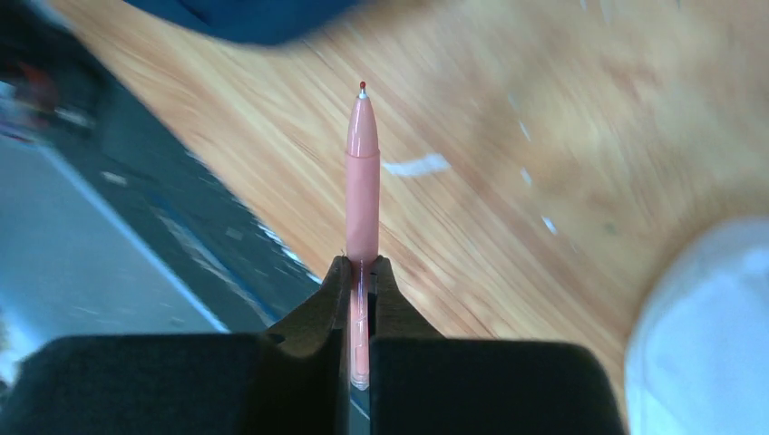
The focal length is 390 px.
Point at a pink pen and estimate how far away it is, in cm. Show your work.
Pixel: (361, 156)
Endpoints: (346, 236), (377, 236)
Size in pixels = 377 - 346 = 31 px
Physical size ≈ 1.0 cm
Distance from the camera = focal length * physical size / size in pixels = 390 * 1.0 / 31 = 12.6 cm
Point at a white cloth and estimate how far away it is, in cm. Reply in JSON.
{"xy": [697, 349], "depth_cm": 15.8}
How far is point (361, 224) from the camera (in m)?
0.126
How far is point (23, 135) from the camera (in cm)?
34.8
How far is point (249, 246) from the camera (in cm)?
28.0
